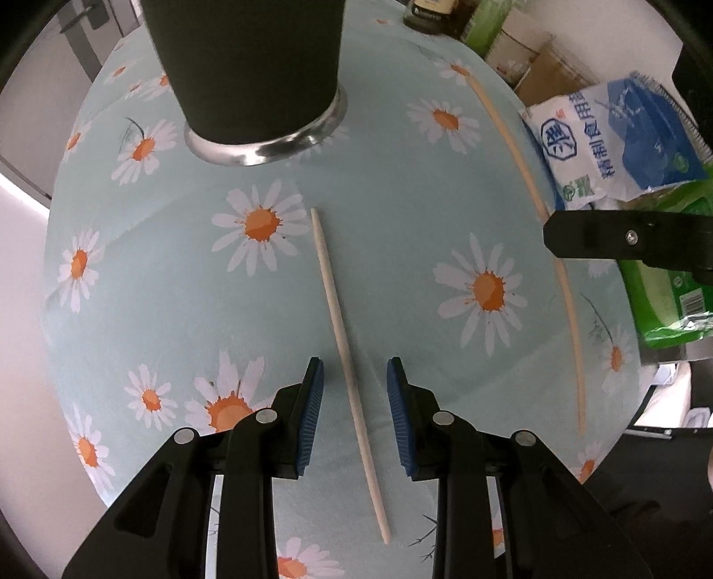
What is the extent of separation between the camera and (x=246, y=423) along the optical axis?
0.237 feet

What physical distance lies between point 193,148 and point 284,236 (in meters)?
0.10

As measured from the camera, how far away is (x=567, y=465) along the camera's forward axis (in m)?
0.13

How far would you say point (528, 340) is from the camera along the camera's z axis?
0.14 m

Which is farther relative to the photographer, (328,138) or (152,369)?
(328,138)

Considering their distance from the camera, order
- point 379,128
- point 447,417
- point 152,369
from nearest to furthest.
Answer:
1. point 447,417
2. point 152,369
3. point 379,128

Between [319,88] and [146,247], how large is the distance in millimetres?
138

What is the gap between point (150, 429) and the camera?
0.11 m

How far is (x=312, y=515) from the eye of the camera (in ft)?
0.37

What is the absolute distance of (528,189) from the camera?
167 millimetres

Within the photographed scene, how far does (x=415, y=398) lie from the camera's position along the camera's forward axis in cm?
8.9

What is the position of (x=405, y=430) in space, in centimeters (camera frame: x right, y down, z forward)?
(1.5, 4.2, 7.8)

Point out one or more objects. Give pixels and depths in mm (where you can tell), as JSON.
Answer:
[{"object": "daisy tablecloth", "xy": [401, 222], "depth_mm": 147}, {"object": "wooden chopstick", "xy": [343, 352], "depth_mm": 130}, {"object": "black cup", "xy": [249, 66]}]

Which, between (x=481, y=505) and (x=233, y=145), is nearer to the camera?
(x=481, y=505)

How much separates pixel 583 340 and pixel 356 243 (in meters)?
0.18

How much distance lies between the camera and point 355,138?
0.15 meters

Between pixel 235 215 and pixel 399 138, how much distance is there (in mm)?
115

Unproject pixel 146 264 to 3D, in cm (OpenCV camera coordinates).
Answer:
(-12.4, -2.0, 12.5)
